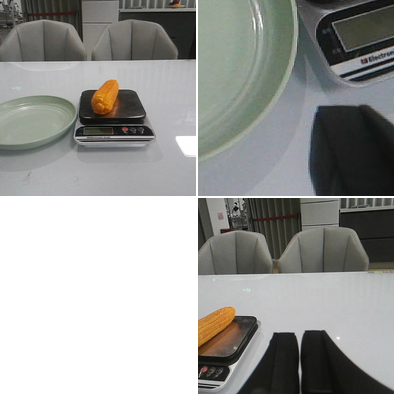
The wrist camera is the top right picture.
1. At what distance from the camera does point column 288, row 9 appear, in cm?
31.3 cm
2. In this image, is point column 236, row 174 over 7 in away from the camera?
Yes
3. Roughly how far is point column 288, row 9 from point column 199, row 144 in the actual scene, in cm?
10.1 cm
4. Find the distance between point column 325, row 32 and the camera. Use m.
0.320 m
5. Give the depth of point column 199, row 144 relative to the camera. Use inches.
11.0 in
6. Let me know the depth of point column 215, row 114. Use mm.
295 mm
